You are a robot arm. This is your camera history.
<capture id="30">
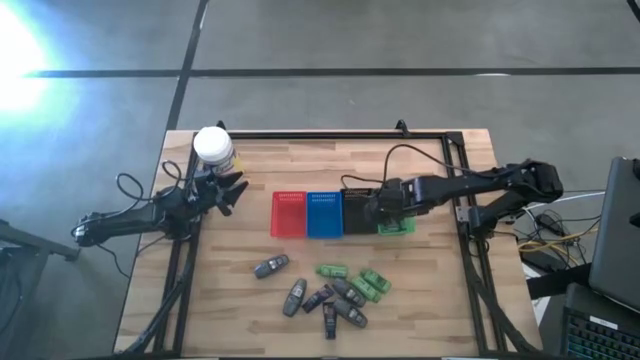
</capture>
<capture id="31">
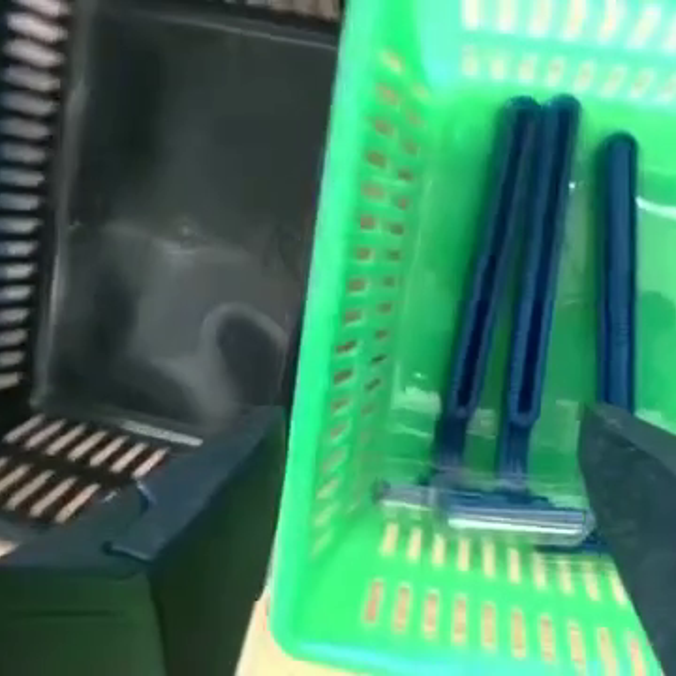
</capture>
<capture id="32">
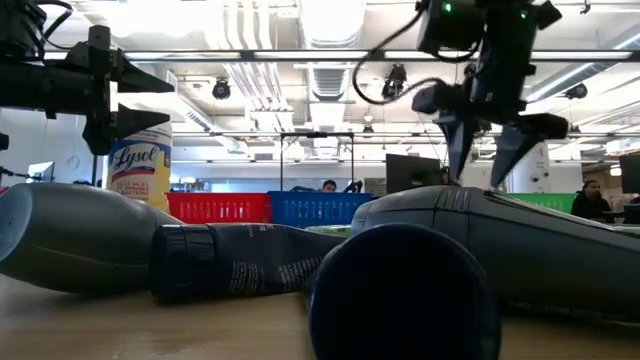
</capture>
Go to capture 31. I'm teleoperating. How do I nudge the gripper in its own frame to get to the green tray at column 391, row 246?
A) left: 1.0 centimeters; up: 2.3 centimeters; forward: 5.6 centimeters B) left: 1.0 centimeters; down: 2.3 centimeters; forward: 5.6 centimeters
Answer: A
